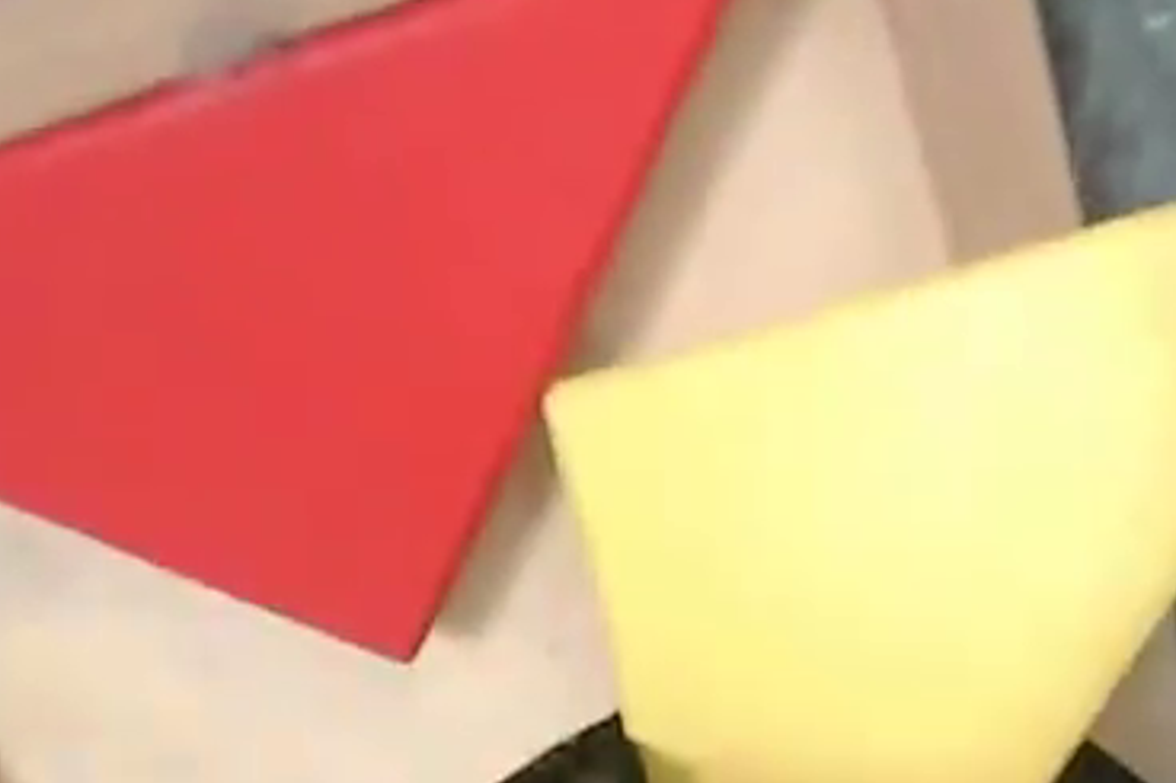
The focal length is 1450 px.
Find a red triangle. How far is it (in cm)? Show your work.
Pixel: (238, 324)
Opposite edges: (234, 73), (428, 625)
Size in pixels = √((428 - 234)² + (625 - 73)²) = 585 px
Real size ≈ 5.0 cm
Distance = focal length × real size / size in pixels = 1450 × 5.0 / 585 = 12.4 cm
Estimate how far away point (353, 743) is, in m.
0.145
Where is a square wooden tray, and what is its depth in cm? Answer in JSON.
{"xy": [116, 778], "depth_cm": 14.5}
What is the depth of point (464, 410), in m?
0.127
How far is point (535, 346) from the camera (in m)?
0.125
